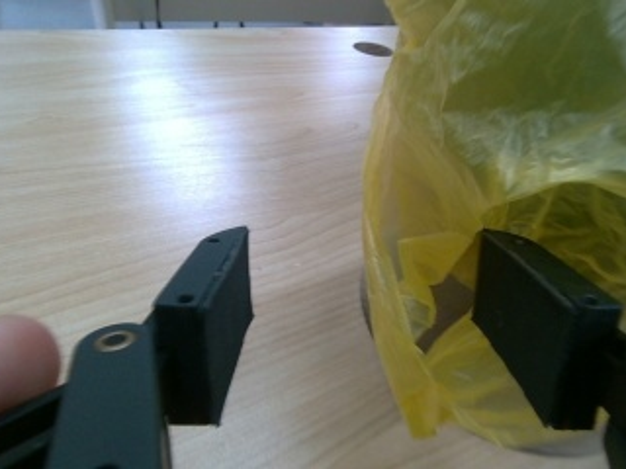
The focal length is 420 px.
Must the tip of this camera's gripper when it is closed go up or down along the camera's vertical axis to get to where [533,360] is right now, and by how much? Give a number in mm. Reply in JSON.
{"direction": "down", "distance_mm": 17}

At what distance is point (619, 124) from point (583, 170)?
0.012 meters

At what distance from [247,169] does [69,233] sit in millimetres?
111

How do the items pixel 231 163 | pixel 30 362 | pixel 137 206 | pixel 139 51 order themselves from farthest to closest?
pixel 139 51
pixel 231 163
pixel 137 206
pixel 30 362

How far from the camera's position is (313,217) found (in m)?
0.250

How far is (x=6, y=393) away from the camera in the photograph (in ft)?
0.211

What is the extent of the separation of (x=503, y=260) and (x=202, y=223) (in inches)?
6.99

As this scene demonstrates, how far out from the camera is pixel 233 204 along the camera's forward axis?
25.0cm

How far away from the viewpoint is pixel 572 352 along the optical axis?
0.228ft

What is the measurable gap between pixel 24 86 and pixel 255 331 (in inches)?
11.36

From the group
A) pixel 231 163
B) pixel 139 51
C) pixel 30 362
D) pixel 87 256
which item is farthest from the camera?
pixel 139 51

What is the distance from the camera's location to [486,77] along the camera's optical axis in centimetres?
8.9

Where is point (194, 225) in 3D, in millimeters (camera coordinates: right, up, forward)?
(-64, 5, 232)

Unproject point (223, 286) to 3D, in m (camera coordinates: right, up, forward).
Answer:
(-0.017, -0.010, 0.079)

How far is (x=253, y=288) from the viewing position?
0.674ft

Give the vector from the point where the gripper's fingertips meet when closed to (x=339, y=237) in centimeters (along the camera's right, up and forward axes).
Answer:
(0.1, 0.5, 12.8)

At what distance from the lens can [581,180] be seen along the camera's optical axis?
82mm

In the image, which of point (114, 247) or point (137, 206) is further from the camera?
point (137, 206)

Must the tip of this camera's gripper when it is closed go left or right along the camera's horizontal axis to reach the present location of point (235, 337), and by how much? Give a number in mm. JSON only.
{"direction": "left", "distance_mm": 30}

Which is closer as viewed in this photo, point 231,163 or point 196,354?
point 196,354

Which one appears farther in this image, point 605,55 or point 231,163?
point 231,163

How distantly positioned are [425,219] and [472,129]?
2.5 cm

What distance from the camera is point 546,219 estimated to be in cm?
9.6

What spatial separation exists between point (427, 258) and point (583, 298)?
39 mm

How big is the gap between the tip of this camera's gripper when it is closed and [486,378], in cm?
5.2

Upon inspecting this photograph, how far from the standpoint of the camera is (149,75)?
0.374 metres

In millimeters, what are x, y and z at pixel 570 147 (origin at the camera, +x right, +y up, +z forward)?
(52, 18, 84)
